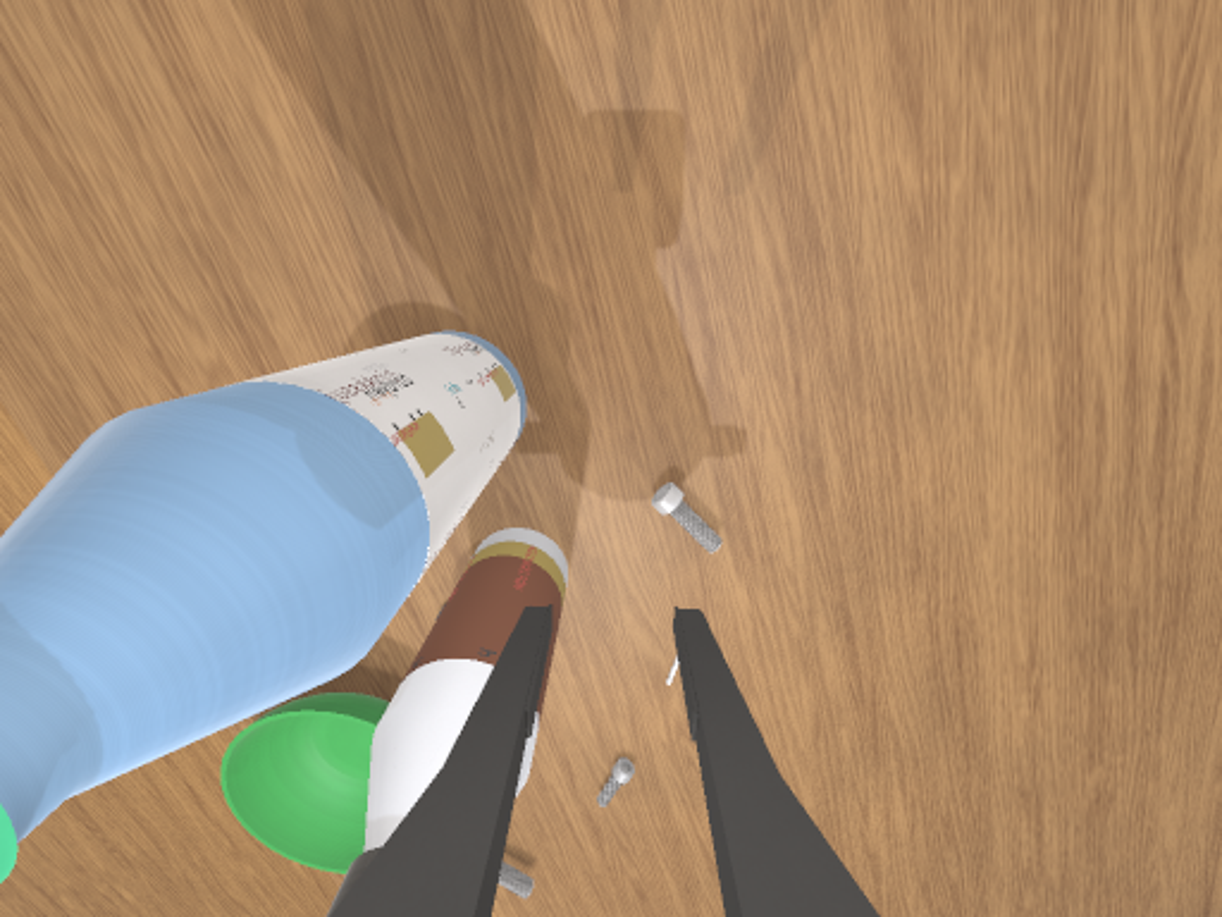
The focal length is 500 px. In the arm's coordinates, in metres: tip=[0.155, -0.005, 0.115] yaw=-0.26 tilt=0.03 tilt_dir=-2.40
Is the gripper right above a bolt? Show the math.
Bolt: pixel (686, 514)
Going straight down, the gripper lands at: (619, 450)
Gap right in the picture ≈ 0.034 m
Gap up in the picture ≈ -0.029 m
Picture right, in the arm's axes = (cos(yaw), sin(yaw)) = (cos(-0.26), sin(-0.26)) = (0.966, -0.257)
Picture up, in the arm's axes = (-sin(yaw), cos(yaw)) = (0.257, 0.966)
Move = gap right × picture right + gap up × picture up = 0.034 × (0.966, -0.257) + (-0.029) × (0.257, 0.966) = (0.025, -0.037) m
Target = tip + move = (0.155, -0.005) + (0.025, -0.037) = (0.180, -0.042) m
Length of the move = √(0.025² + (-0.037)²) = 0.045 m
Lined up (within 0.02 m)? 0.045 ≥ 0.02, so no
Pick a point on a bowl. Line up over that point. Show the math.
Bowl: pixel (306, 777)
Going straight down, the gripper lands at: (619, 450)
Gap right in the picture ≈ -0.195 m
Gap up in the picture ≈ -0.216 m
Picture right, in the arm's axes = (cos(yaw), sin(yaw)) = (cos(-0.26), sin(-0.26)) = (0.966, -0.257)
Picture up, in the arm's axes = (-sin(yaw), cos(yaw)) = (0.257, 0.966)
Move = gap right × picture right + gap up × picture up = -0.195 × (0.966, -0.257) + (-0.216) × (0.257, 0.966) = (-0.244, -0.159) m
Target = tip + move = (0.155, -0.005) + (-0.244, -0.159) = (-0.089, -0.164) m
Length of the move = √((-0.244)² + (-0.159)²) = 0.291 m
Lined up before moving (within 0.02 m)? 0.291 ≥ 0.02, so no
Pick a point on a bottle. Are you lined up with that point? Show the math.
Bottle: pixel (457, 677)
Going straight down, the gripper lands at: (619, 450)
Gap right in the picture ≈ -0.052 m
Gap up in the picture ≈ -0.044 m
Picture right, in the arm's axes = (cos(yaw), sin(yaw)) = (cos(-0.26), sin(-0.26)) = (0.966, -0.257)
Picture up, in the arm's axes = (-sin(yaw), cos(yaw)) = (0.257, 0.966)
Move = gap right × picture right + gap up × picture up = -0.052 × (0.966, -0.257) + (-0.044) × (0.257, 0.966) = (-0.062, -0.029) m
Target = tip + move = (0.155, -0.005) + (-0.062, -0.029) = (0.093, -0.034) m
Length of the move = √((-0.062)² + (-0.029)²) = 0.068 m
Lined up (within 0.02 m)? 0.068 ≥ 0.02, so no
